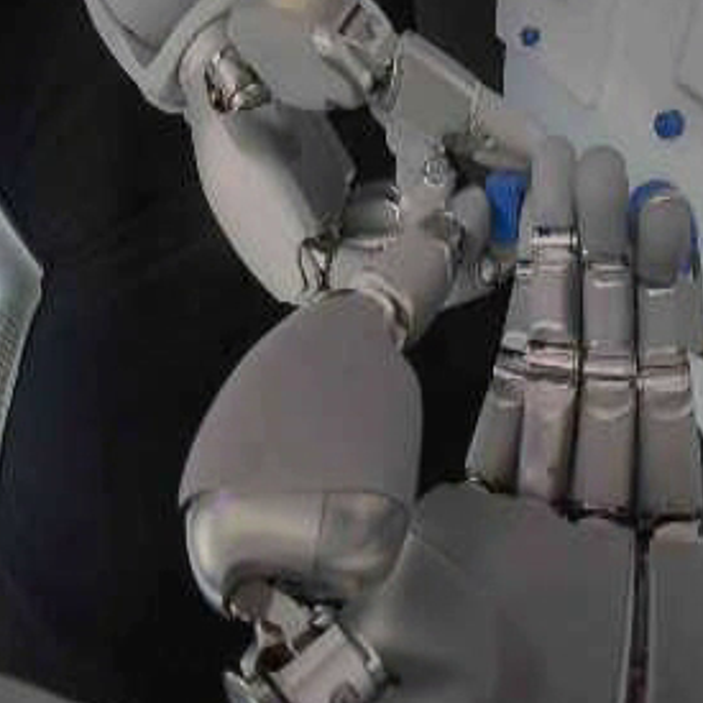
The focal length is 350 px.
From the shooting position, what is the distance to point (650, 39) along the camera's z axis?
11.1 cm

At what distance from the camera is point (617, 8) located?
12.4 cm

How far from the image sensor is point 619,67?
0.143 metres

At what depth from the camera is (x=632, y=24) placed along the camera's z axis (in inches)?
4.67

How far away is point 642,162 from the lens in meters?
0.156

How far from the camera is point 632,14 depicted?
0.115m

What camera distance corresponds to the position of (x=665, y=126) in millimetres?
116

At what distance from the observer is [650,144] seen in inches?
5.64
